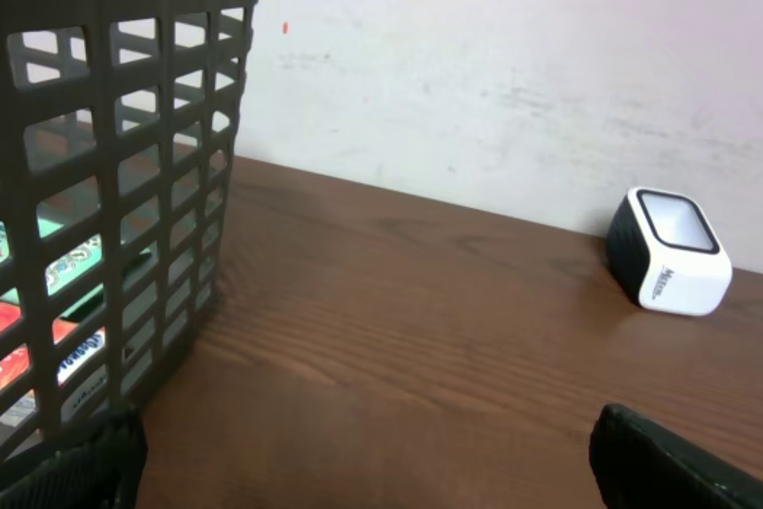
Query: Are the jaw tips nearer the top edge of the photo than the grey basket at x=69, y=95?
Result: No.
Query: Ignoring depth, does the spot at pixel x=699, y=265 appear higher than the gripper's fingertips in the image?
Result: Yes.
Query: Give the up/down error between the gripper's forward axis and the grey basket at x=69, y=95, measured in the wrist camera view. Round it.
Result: 6 cm up.
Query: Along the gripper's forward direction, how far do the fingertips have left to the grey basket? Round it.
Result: 6 cm.
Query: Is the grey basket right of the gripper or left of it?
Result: Left.
